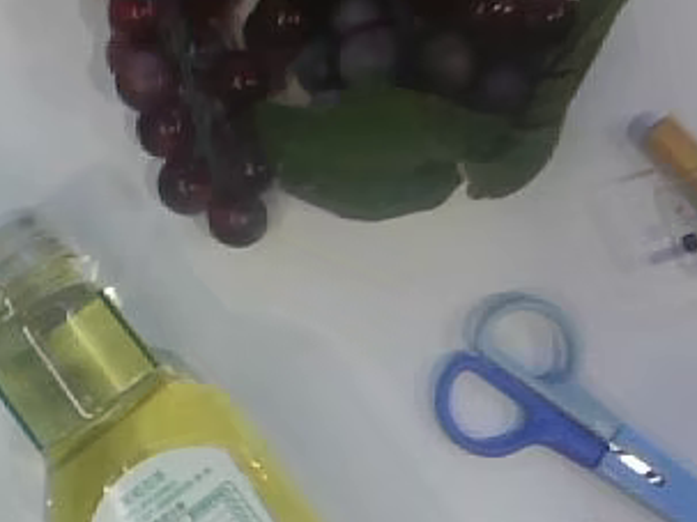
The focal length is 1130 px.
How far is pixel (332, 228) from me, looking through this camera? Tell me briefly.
Approximately 36.0 centimeters.
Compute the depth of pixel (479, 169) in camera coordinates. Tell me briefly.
32.0 centimeters from the camera.
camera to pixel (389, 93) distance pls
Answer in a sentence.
I'd say 29.5 centimeters.
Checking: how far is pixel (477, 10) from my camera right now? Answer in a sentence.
That's 32.0 centimeters.
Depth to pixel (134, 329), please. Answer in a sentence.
The depth is 31.5 centimeters.
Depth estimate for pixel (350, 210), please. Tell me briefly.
34.9 centimeters or so.
